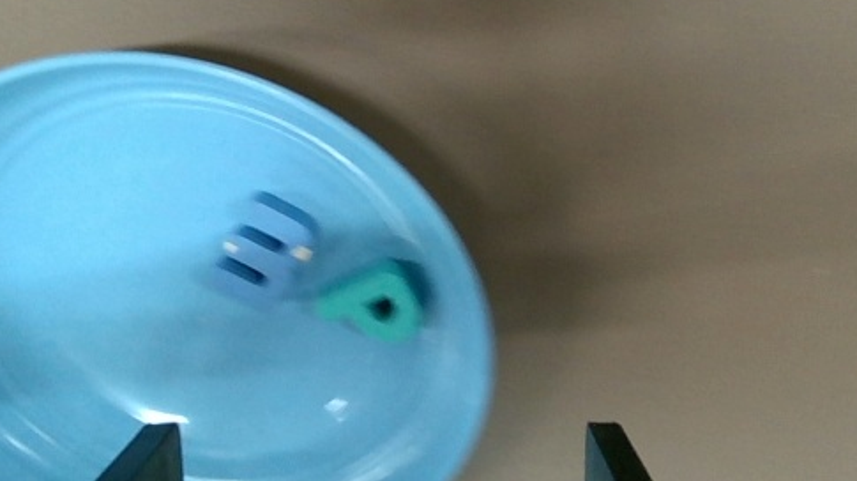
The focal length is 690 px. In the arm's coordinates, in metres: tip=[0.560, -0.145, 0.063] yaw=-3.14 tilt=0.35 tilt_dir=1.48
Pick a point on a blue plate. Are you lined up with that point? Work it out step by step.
Blue plate: pixel (18, 280)
Going straight down, the gripper lands at: (402, 297)
Error right in the picture ~ -0.127 m
Error up in the picture ~ 0.003 m
Picture right, in the arm's axes = (cos(yaw), sin(yaw)) = (cos(-3.14), sin(-3.14)) = (-1.000, -0.002)
Picture up, in the arm's axes = (-sin(yaw), cos(yaw)) = (0.002, -1.000)
Move = error right * picture right + error up * picture up = -0.127 * (-1.000, -0.002) + 0.003 * (0.002, -1.000) = (0.127, -0.003) m
Goal = tip + move = (0.560, -0.145) + (0.127, -0.003) = (0.687, -0.148) m
Length of the move = sqrt(0.127**2 + (-0.003)**2) = 0.127 m
Lined up (within 0.02 m)? 0.127 >= 0.02, so no
